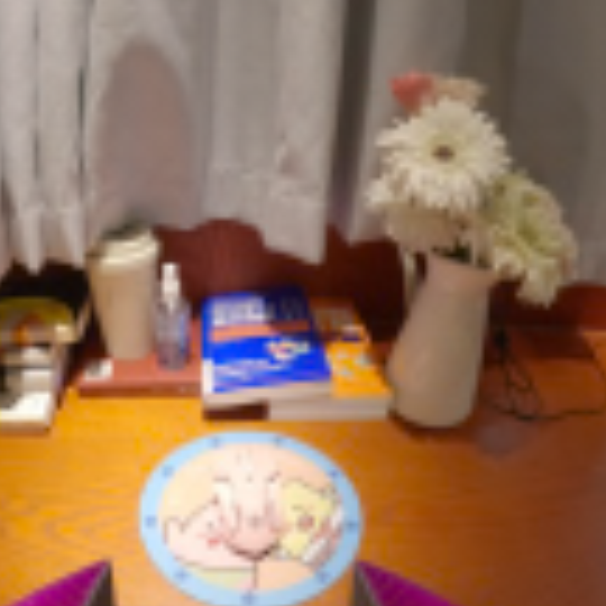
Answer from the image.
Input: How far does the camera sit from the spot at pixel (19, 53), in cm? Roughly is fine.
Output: 35 cm
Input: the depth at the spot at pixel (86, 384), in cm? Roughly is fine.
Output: 55 cm
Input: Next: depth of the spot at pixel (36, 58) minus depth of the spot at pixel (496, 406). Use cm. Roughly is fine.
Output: -27 cm
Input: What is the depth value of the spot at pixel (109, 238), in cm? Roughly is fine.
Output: 52 cm
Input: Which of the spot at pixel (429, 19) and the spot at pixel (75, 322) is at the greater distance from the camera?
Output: The spot at pixel (75, 322)
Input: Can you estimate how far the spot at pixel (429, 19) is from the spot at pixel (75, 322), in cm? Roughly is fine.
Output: 54 cm
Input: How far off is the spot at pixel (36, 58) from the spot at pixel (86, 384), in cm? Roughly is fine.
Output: 39 cm
